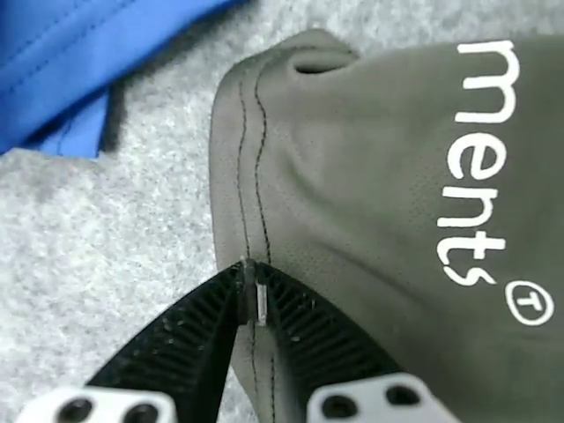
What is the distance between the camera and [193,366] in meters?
0.086

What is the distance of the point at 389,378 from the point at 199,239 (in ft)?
0.293

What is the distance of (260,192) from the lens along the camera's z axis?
0.451 ft

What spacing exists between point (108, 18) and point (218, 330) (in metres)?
0.101

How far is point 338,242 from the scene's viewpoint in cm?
13.8

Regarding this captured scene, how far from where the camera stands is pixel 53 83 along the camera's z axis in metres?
0.132

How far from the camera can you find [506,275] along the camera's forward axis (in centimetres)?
13.6

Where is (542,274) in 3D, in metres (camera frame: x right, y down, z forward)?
(0.091, 0.023, 0.134)

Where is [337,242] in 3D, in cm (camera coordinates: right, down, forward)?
(2.3, 1.3, 13.8)

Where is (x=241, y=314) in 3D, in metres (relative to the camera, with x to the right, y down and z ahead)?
(-0.009, 0.032, 0.119)

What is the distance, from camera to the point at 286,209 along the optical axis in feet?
0.451

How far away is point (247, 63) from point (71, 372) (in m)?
0.134

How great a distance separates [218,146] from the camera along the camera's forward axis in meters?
0.139

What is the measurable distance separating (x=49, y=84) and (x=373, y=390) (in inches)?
5.14

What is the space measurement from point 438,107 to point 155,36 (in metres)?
0.094

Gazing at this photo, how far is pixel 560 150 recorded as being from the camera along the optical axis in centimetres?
12.9

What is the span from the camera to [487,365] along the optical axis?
5.49 inches
